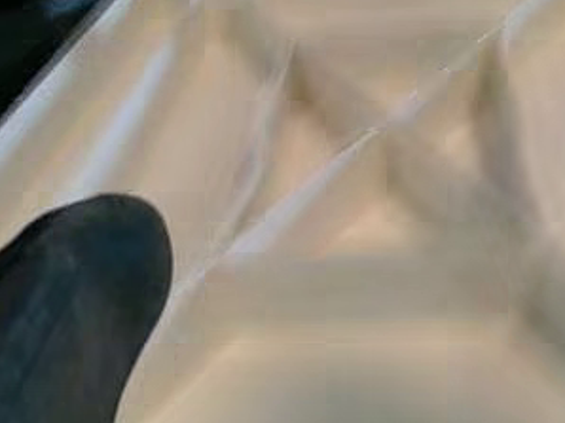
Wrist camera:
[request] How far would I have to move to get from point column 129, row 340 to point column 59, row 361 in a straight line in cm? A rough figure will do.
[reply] Somewhere around 2 cm.
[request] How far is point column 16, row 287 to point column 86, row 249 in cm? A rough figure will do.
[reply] Just about 1 cm.
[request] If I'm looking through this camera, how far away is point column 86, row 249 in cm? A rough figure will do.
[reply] Looks like 8 cm.
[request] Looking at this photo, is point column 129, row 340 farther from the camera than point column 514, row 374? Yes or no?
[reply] no
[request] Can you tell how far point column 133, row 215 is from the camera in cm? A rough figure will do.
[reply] 10 cm from the camera.
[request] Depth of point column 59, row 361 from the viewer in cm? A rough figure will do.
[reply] 7 cm or so.
